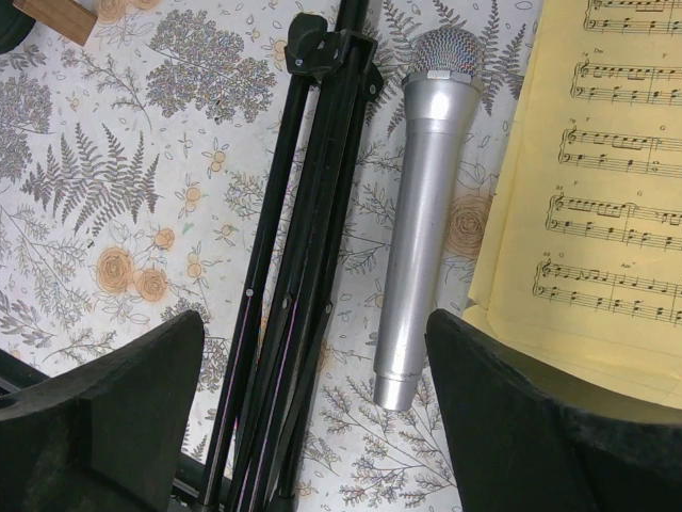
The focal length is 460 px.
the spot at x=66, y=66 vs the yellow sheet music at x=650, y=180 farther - The spot at x=66, y=66.
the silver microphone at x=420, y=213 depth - 11.0 inches.
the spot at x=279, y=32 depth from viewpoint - 13.8 inches.
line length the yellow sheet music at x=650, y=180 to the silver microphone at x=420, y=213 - 5.3 inches.
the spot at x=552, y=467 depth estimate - 2.8 inches.
